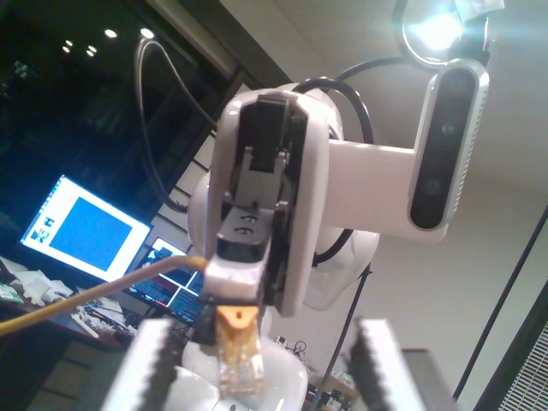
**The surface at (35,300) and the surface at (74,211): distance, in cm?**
48.6 centimeters.

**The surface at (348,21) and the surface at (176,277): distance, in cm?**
148.1 centimeters.

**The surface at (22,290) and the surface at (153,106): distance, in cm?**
157.7 centimeters.

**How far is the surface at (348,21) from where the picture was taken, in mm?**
2523 millimeters.

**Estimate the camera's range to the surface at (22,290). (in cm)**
168.7 centimeters.

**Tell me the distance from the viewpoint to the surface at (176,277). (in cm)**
252.2 centimeters.

